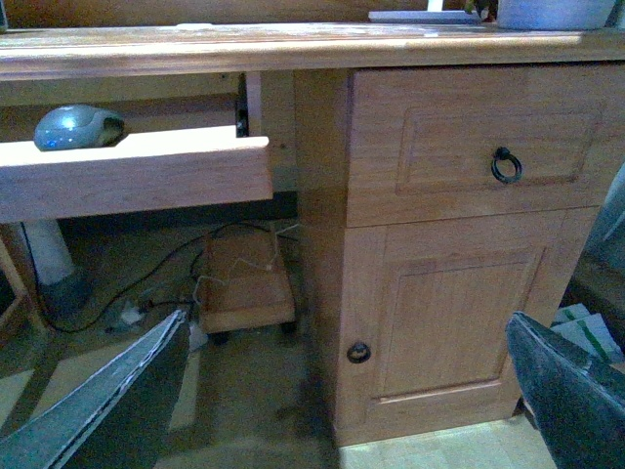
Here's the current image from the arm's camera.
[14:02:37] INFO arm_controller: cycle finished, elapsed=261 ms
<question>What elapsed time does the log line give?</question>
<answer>261 ms</answer>
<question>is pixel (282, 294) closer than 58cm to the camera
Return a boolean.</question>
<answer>False</answer>
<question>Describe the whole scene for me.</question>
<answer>The photo shows a light wooden desk in a dim room, with a drawer and a cupboard on the right and a pull-out shelf on the left. A computer mouse sits on the shelf, and cables run across the floor under the desk. Two dark gripper fingers show at the lower left and lower right.</answer>
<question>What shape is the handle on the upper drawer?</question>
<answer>A round ring</answer>
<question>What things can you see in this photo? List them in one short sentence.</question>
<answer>There is a wooden desk with a drawer and a cupboard, a pull-out shelf with a computer mouse on it, some cables, and a small wooden stand on the floor.</answer>
